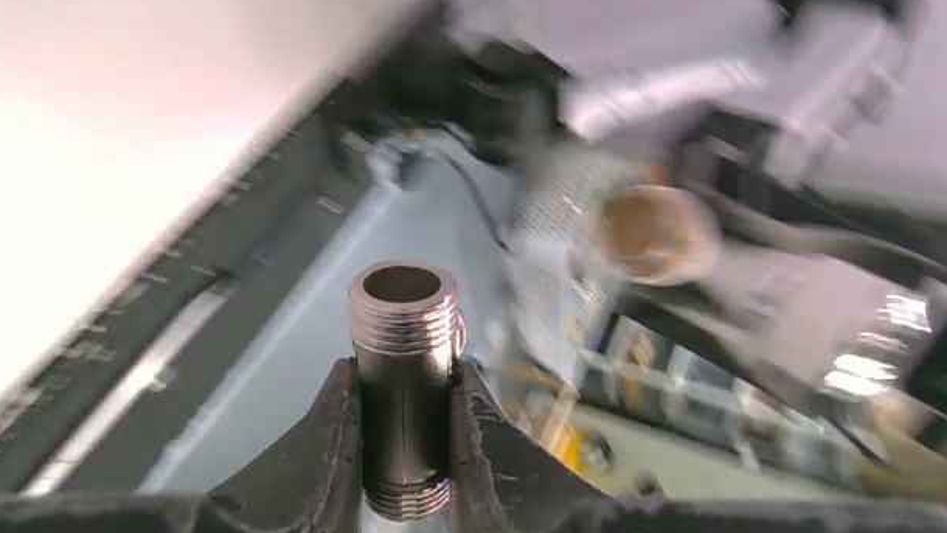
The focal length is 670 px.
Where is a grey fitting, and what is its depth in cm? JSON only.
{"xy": [407, 322], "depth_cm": 11.1}
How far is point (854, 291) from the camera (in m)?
0.192
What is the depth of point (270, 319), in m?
0.501
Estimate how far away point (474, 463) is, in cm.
8.8
